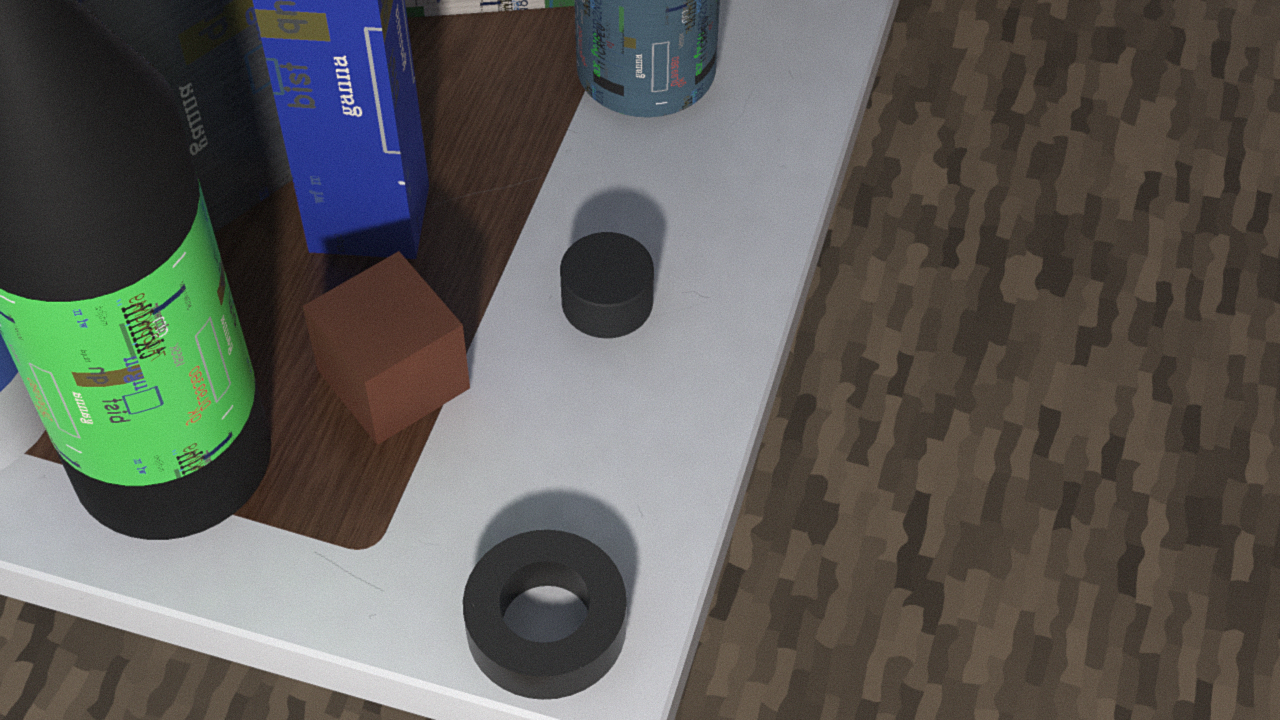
What's the range from the camera to pixel x=832, y=595 (metres)?
around 1.533 meters
Identify whichever of pixel x=394, y=710 and the cylinder at x=607, y=284 lies farther from the camera.
pixel x=394, y=710
In terms of distance to the camera, which is greater: the block at x=388, y=347 or pixel x=172, y=649?
pixel x=172, y=649
Range to pixel x=710, y=711 (metres)?
around 1.476 meters
dist the cylinder at x=607, y=284 to the block at x=388, y=347 (metres)?
around 0.094 meters
